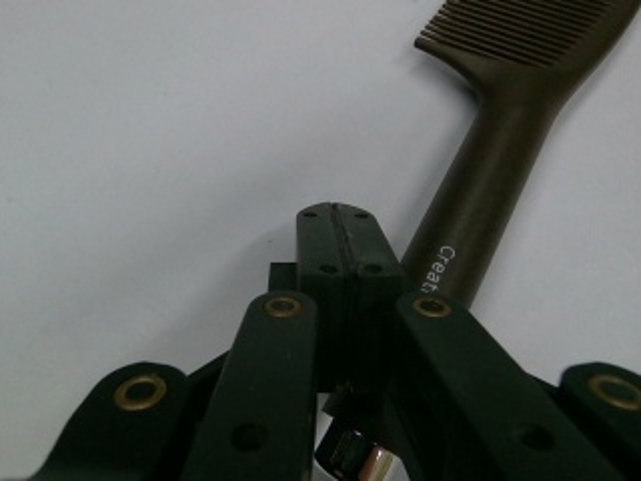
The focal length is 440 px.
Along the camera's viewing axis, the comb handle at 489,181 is 11 cm out.
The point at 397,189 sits 12 cm from the camera.
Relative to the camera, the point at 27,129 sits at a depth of 13 cm.
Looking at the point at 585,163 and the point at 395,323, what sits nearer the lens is the point at 395,323.
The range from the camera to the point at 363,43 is 14 cm.
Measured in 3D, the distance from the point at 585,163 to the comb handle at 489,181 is 4 cm.
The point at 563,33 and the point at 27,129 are 17 cm apart.
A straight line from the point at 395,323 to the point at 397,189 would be 6 cm long.
